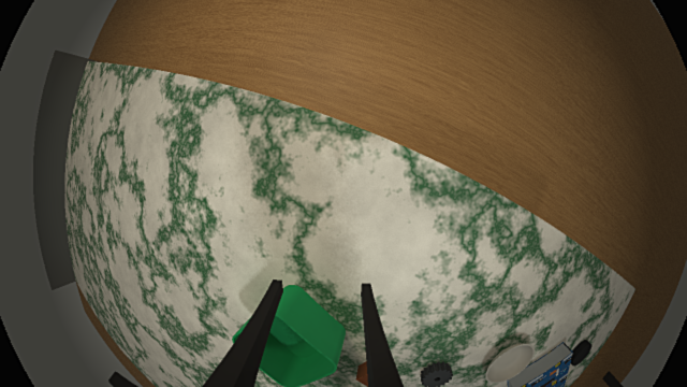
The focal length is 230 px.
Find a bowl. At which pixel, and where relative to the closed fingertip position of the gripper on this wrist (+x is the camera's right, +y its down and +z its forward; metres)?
(509, 362), offset (0.268, 0.212, 0.101)

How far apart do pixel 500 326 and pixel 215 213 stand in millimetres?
412

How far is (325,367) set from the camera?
0.21m

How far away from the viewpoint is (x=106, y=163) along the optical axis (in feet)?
1.04

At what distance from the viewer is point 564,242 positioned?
0.19 m

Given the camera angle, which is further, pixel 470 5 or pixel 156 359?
pixel 470 5

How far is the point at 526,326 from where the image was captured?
209 millimetres

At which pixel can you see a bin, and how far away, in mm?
(293, 350), 264 mm

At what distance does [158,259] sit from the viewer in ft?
0.98

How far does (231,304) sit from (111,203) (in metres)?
0.40

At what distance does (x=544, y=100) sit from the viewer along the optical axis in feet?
2.19

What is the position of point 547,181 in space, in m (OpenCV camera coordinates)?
(0.891, -0.054, 0.703)

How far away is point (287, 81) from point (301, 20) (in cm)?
32.1

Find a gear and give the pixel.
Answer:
(436, 374)

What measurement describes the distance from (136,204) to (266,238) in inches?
11.85

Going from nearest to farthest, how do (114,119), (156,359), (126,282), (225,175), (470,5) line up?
(225,175) → (114,119) → (126,282) → (156,359) → (470,5)

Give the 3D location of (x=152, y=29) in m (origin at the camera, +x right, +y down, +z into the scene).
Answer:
(-1.485, -1.276, 0.977)

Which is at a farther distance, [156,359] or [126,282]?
[156,359]

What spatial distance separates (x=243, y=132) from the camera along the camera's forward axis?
24.7 cm

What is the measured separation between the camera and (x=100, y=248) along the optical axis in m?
0.36
